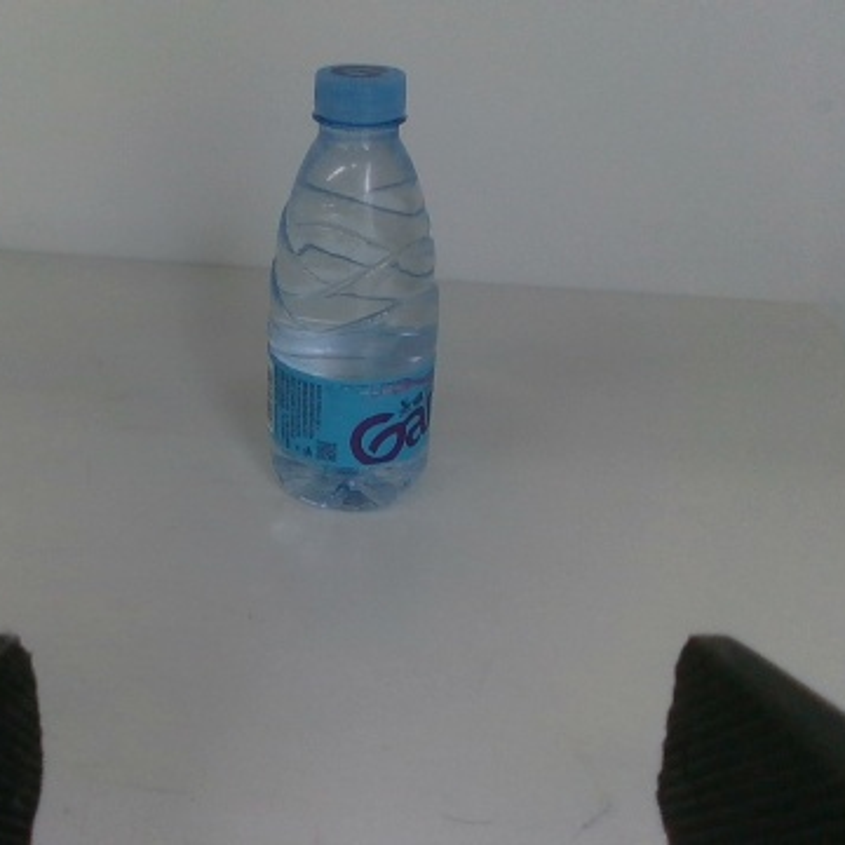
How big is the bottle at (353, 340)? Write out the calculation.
Physical size ~ 16.7 cm
Edge pixels: (353, 66), (353, 510)
Size in pixels = 510 - 66 = 444 px
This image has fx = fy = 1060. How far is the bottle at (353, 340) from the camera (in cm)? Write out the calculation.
Distance = focal length * physical size / size in pixels = 1060 * 16.7 / 444 = 39.9 cm
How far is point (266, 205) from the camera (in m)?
0.629
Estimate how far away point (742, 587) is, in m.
0.390
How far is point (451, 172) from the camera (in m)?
0.605
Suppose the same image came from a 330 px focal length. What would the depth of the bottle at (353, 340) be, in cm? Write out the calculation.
Distance = focal length * physical size / size in pixels = 330 * 16.7 / 444 = 12.4 cm
